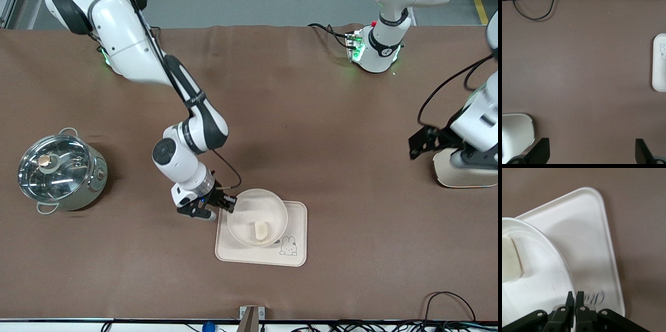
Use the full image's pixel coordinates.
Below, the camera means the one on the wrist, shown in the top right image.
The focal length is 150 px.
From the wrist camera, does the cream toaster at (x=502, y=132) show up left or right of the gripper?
left

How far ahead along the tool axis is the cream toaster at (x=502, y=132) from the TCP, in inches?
9.9 in

